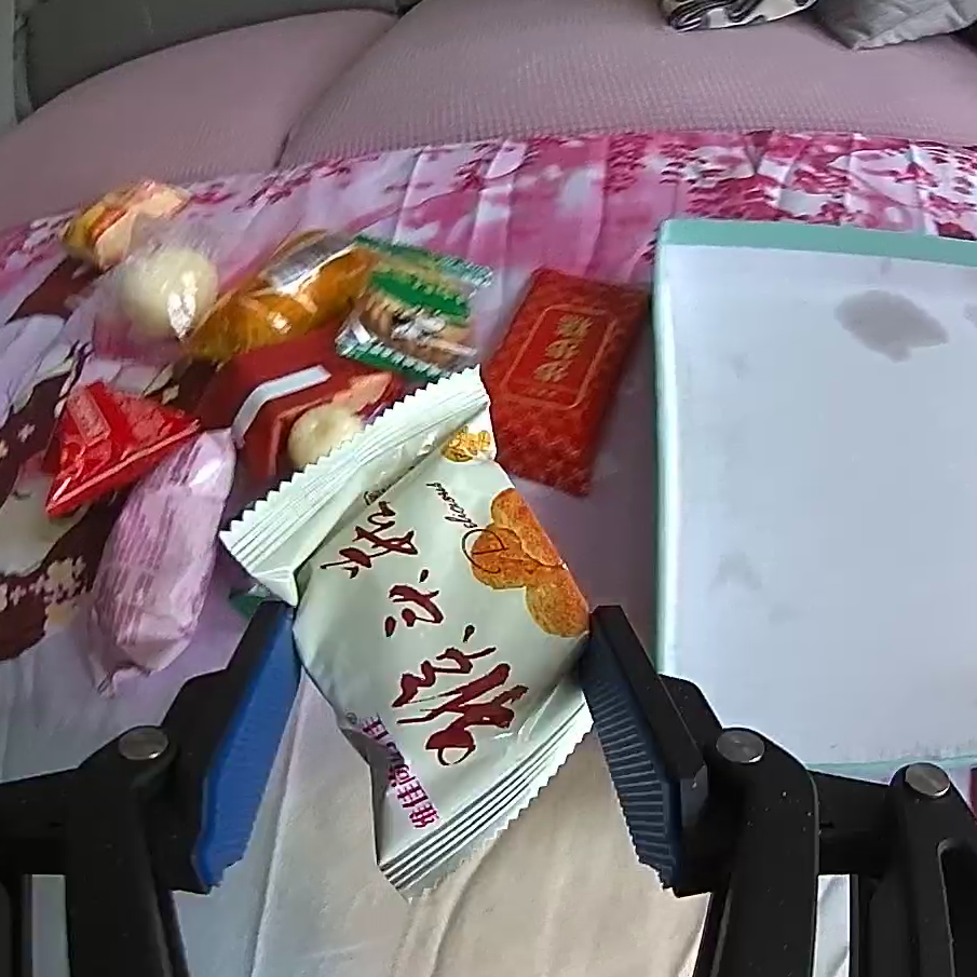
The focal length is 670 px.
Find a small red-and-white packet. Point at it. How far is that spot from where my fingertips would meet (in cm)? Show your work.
Where the fingertips would meet: at (438, 625), depth ≈ 12.9 cm
Small red-and-white packet: at (442, 618), depth ≈ 11.0 cm
Ahead = object depth − fingertip depth = 11.0 − 12.9 = -1.9 cm
Right of the fingertips ≈ 0.0 cm
Down from the fingertips ≈ -0.7 cm
Distance = √(ahead² + right² + down²) = √((-1.9)² + 0.0² + (-0.7)²) = 2.0 cm
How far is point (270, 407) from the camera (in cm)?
24.0
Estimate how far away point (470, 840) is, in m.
0.100
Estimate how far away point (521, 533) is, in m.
0.119
